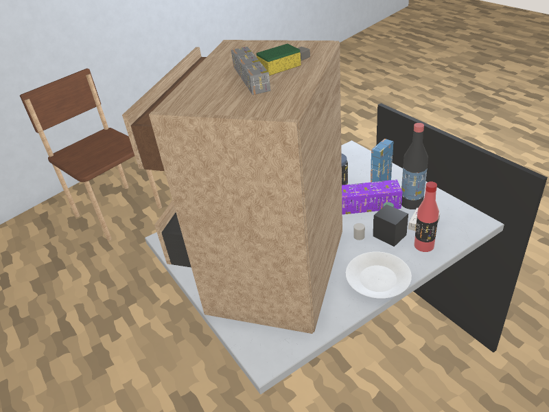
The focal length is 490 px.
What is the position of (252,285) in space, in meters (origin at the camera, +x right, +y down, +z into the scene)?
(-0.055, 0.201, 1.247)

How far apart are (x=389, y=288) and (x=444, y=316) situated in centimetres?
103.7

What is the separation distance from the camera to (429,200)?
4.584 ft

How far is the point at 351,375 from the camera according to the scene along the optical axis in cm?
208.6

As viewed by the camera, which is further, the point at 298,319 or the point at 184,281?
the point at 184,281

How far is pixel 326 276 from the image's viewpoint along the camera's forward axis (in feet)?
4.578

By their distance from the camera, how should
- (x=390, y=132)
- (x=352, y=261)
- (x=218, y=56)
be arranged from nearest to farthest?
1. (x=218, y=56)
2. (x=352, y=261)
3. (x=390, y=132)

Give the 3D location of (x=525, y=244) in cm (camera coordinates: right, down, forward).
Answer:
(88.0, 13.4, 172.5)

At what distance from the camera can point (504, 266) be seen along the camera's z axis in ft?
6.065

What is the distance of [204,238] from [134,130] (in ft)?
0.998

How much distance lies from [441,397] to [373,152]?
104.8 cm

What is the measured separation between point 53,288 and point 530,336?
2.387 meters

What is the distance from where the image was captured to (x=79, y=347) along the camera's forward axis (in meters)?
2.337

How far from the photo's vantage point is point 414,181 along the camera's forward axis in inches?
62.80

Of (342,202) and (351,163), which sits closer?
(342,202)

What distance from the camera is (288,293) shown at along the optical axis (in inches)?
48.32

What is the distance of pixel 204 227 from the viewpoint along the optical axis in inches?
45.96
